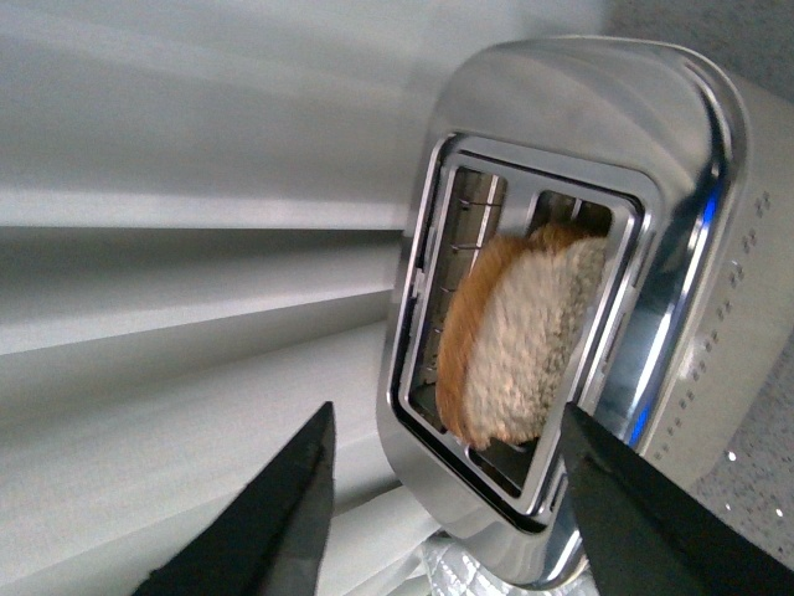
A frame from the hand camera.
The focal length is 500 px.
The toaster at (670, 247): still ahead of the fingertips after they advance 40mm in the direction they face? Answer yes or no. yes
Side offset from my fingertips to the toaster at (670, 247) in millimetres? right by 85mm
How far away along the pointing direction is the bread at (520, 337) from the gripper fingertips in millimetres? 93mm
Looking at the image, how far left or right of the fingertips is the bread at (520, 337) in millimetres? right by 42mm
